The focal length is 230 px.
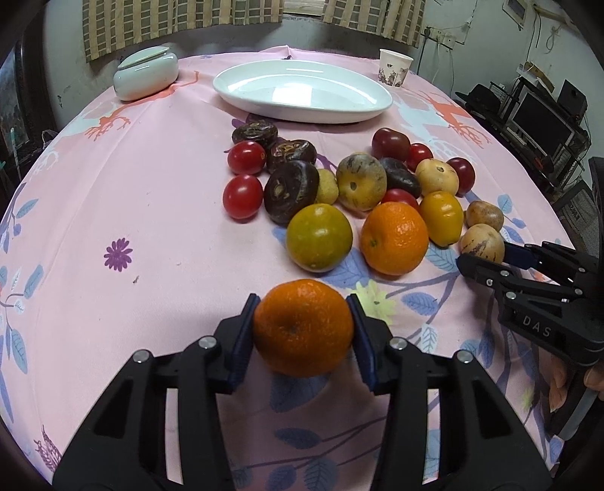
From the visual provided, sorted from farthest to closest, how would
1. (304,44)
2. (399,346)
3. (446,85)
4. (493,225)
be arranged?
(446,85) > (304,44) > (493,225) > (399,346)

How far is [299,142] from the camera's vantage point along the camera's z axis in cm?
18.2

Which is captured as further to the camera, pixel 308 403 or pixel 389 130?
pixel 389 130

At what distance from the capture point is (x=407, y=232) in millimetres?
122

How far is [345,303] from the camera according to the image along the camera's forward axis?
3.81 inches

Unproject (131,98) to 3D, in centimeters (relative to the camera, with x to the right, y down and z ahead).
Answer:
(-31.1, -25.9, 27.7)

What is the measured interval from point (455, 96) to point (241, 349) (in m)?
1.61

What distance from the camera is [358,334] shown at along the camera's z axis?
0.289ft

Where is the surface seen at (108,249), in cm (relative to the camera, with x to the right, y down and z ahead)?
(-14.4, 0.8, 12.8)

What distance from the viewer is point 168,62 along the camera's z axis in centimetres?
27.9

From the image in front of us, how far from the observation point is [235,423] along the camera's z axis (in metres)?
0.09

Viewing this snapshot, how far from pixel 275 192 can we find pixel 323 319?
0.09 meters

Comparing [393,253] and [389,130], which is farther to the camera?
[389,130]

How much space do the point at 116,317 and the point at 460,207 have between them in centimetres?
25.4

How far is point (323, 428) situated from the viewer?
0.09m

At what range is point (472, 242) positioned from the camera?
0.15 metres

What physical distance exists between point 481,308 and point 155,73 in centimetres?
54.4

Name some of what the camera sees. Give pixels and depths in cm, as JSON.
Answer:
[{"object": "pale lidded dish", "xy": [146, 74], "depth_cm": 25.7}, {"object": "paper cup", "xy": [395, 68], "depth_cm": 34.0}, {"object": "white oval plate", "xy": [302, 91], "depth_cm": 30.2}, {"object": "small orange", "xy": [303, 328], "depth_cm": 8.6}, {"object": "green-yellow citrus", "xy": [319, 237], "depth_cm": 11.9}, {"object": "pink flowered cloth", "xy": [132, 212], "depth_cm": 15.0}]
